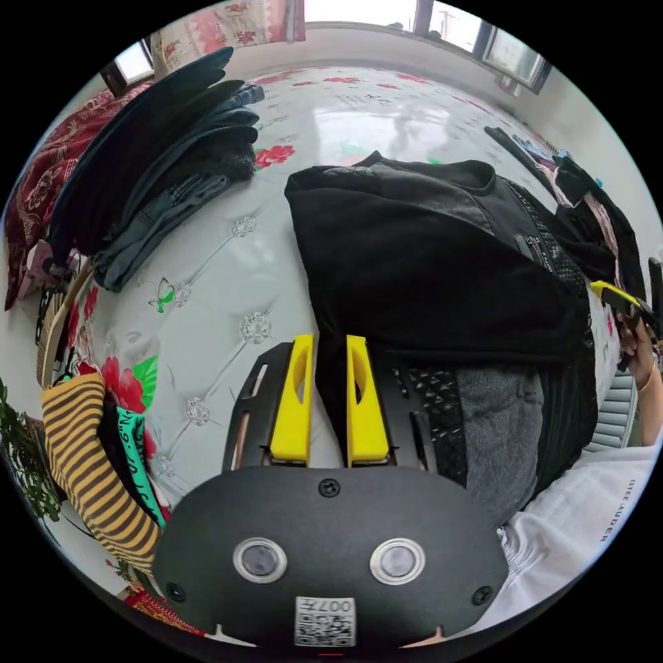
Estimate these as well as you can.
### What is the depth value of the point at column 244, row 218, in cm?
21.0cm

### How far away from the viewer does the point at column 373, row 440 sit, in cm?
6.4cm

### What distance separates the point at column 322, row 168 from the point at column 435, row 324, in cm?
21.5cm

### What's the camera depth reading for the point at column 190, row 373, in cm?
18.1cm

### Need depth of the point at column 435, row 324 from the camera. (Unit: cm)
16.6cm

### Is distance camera to the point at column 460, row 412 smaller than 30cm?
yes

### What depth does the camera see the point at column 475, row 282 at, in cm?
16.7cm

